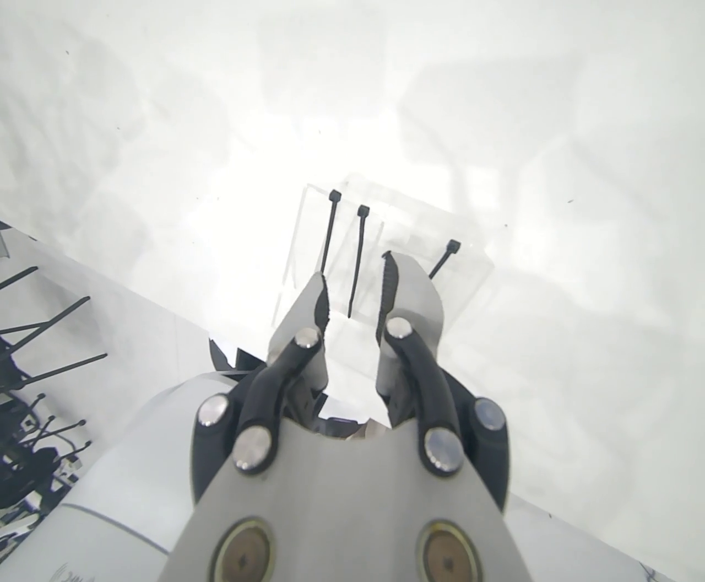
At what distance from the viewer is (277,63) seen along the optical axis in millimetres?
136

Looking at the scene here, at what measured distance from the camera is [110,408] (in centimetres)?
244.5

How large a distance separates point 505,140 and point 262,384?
147 millimetres

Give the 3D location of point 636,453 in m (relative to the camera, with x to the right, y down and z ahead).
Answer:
(0.186, 0.115, 0.164)

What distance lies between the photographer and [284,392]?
0.066 m

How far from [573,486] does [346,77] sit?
0.319 meters

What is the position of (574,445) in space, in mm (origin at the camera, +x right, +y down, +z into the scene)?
(153, 117, 175)

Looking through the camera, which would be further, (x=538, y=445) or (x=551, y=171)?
(x=538, y=445)

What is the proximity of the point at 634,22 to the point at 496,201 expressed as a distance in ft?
0.250

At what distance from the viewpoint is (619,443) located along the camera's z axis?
16.5cm

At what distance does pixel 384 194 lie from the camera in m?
0.146

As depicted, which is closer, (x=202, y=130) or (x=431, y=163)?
(x=431, y=163)

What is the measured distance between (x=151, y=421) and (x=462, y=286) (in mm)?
474

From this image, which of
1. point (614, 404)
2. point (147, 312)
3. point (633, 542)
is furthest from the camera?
point (147, 312)

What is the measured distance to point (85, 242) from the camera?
0.248 meters

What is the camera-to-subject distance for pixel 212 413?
6.5cm

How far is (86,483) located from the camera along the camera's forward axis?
0.999 ft
